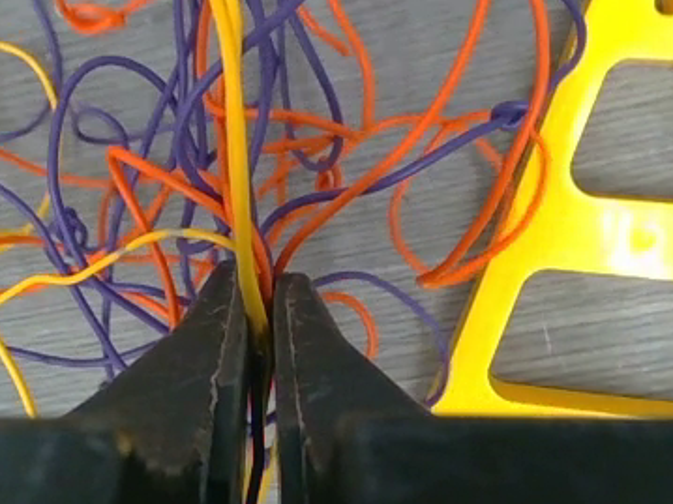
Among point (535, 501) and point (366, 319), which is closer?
point (535, 501)

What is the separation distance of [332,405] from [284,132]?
13.4cm

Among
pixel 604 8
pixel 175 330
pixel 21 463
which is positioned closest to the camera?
pixel 21 463

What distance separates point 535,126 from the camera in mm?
200

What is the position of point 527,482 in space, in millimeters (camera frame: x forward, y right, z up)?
(34, 8, -9)

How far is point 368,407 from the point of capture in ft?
0.28

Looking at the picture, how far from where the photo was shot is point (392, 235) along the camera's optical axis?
22.0cm

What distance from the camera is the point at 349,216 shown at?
22.2cm

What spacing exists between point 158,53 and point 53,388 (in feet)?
0.34

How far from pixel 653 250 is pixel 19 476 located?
0.19 metres

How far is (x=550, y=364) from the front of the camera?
0.22 metres

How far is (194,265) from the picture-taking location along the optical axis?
0.21m

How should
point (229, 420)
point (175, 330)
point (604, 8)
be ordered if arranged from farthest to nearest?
point (604, 8), point (175, 330), point (229, 420)

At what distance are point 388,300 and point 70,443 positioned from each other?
0.629 ft

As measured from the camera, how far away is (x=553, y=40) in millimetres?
209

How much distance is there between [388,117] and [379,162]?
0.040 ft

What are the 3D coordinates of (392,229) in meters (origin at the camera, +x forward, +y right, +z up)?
(0.219, 0.015, 0.006)

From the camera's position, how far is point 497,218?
8.41 inches

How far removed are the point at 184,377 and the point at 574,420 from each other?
6.3 cm

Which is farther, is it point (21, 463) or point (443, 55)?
point (443, 55)

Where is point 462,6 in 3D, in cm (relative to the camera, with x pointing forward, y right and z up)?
(21.0, 3.3, 6.4)

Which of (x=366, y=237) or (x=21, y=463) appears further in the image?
(x=366, y=237)

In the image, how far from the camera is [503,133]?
214 mm
